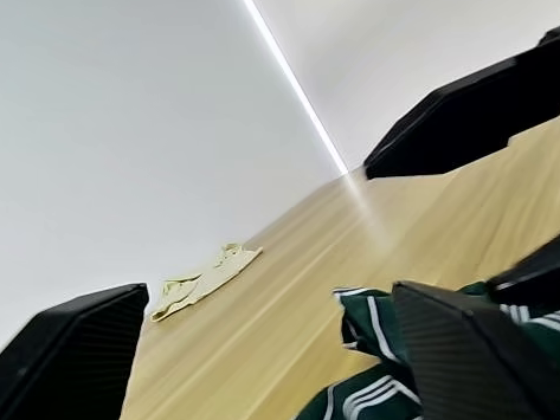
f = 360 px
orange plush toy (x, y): Not in frame
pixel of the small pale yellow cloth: 200,278
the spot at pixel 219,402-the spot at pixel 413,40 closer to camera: The spot at pixel 219,402
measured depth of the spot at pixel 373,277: 0.336 metres
